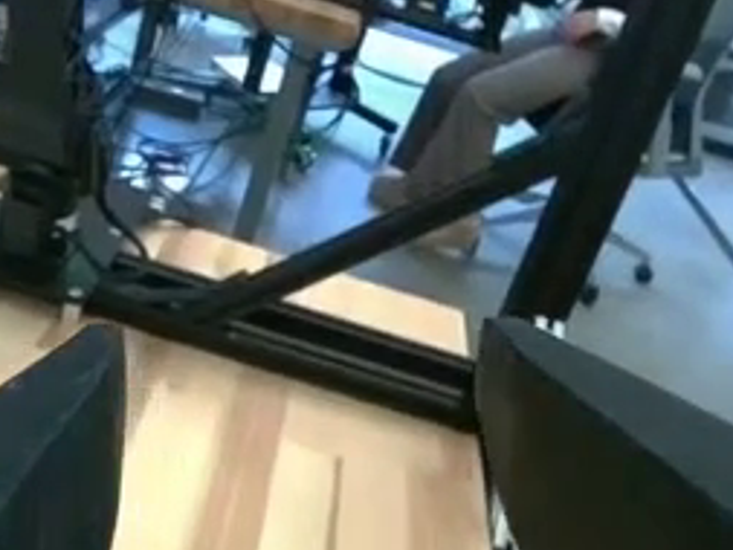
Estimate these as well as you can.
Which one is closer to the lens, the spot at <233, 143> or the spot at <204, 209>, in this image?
the spot at <204, 209>
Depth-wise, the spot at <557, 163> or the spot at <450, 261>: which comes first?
the spot at <557, 163>
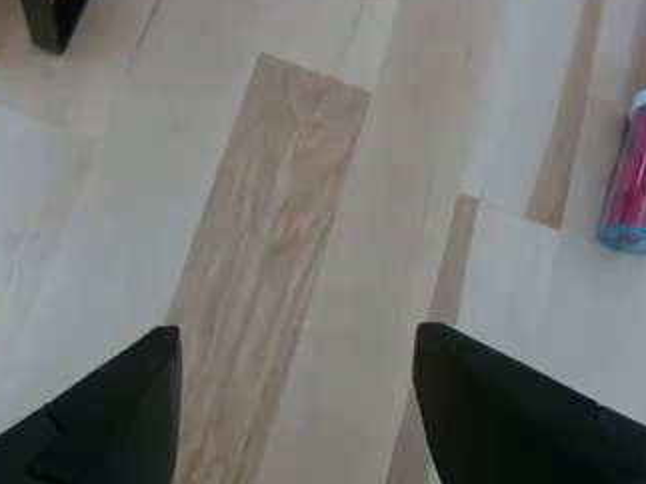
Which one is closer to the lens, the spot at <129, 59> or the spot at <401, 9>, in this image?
the spot at <129, 59>
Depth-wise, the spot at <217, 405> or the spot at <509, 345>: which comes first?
the spot at <217, 405>
